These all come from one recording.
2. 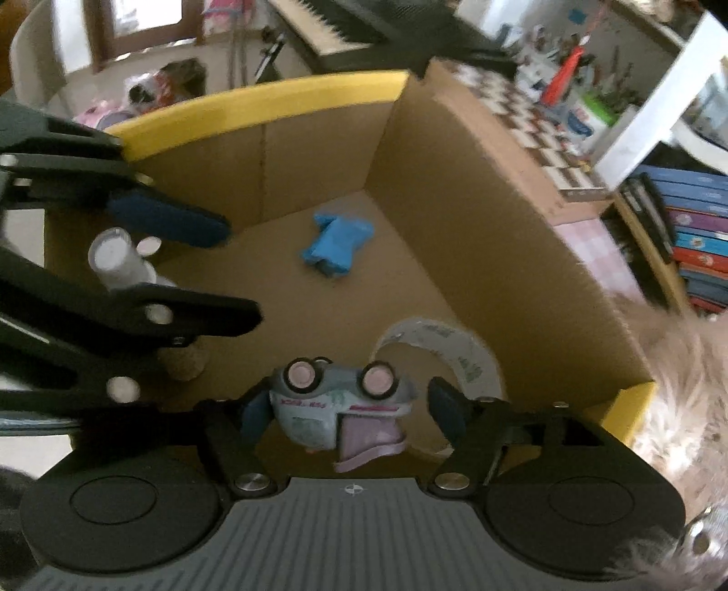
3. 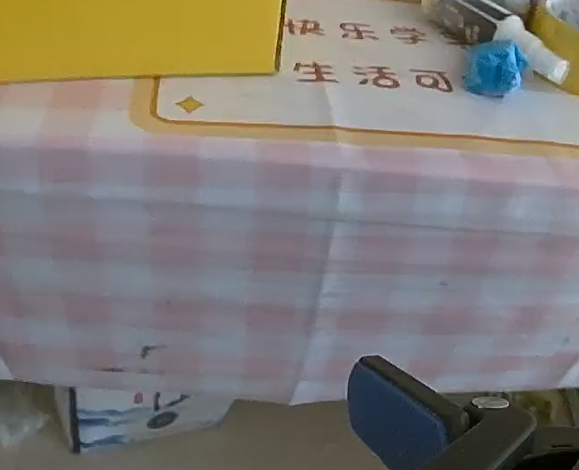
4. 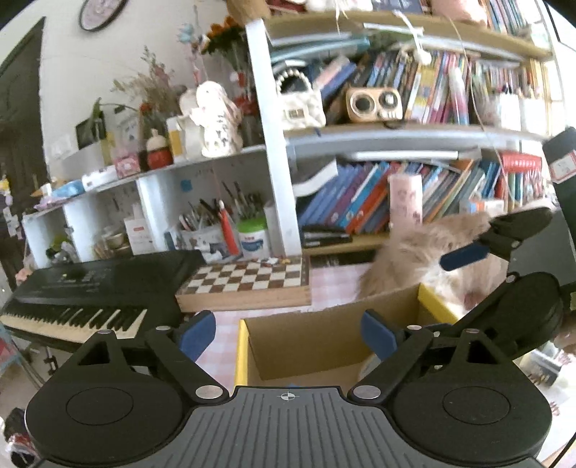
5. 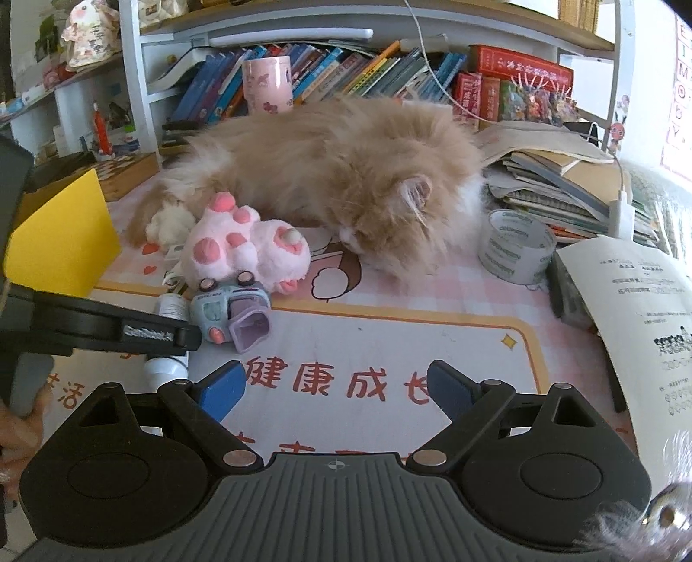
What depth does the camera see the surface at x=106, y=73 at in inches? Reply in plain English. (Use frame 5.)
26.9 inches or so.
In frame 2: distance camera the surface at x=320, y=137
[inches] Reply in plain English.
The depth is 7.7 inches.
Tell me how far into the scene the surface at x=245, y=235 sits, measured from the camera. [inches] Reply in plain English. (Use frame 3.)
Maybe 13.0 inches.
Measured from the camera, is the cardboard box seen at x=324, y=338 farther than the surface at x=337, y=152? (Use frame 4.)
no
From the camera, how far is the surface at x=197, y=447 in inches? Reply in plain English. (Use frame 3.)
About 38.6 inches from the camera.
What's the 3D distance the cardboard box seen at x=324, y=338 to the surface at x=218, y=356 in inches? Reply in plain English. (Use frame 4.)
Close to 7.5 inches.
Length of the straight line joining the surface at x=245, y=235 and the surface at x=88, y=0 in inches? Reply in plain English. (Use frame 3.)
About 5.6 inches.
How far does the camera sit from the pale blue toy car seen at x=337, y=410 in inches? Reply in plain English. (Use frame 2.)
I'd estimate 4.4 inches.
